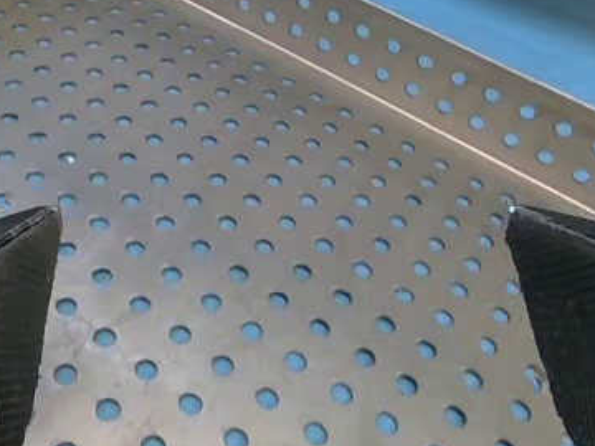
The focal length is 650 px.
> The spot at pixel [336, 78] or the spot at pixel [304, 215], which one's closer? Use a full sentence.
Comparing how far the spot at pixel [304, 215] and the spot at pixel [336, 78] are from the camera, the nearer is the spot at pixel [304, 215].
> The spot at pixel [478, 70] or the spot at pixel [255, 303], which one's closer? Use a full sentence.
Comparing how far the spot at pixel [255, 303] and the spot at pixel [478, 70] are from the camera, the nearer is the spot at pixel [255, 303].
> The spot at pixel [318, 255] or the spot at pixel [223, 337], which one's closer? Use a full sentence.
Comparing how far the spot at pixel [223, 337] and the spot at pixel [318, 255] are from the camera, the nearer is the spot at pixel [223, 337].
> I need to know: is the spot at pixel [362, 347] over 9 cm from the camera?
yes
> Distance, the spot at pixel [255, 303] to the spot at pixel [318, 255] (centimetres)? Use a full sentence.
The distance from the spot at pixel [255, 303] to the spot at pixel [318, 255] is 3.1 cm.
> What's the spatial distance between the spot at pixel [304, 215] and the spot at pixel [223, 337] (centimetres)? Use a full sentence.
A straight line from the spot at pixel [304, 215] to the spot at pixel [223, 337] would be 5.9 cm long.
